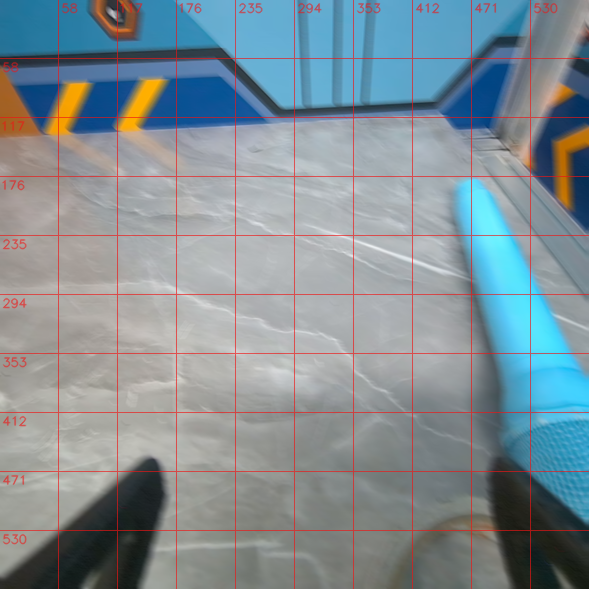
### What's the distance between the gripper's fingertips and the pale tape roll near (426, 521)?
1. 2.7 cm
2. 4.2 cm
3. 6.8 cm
3

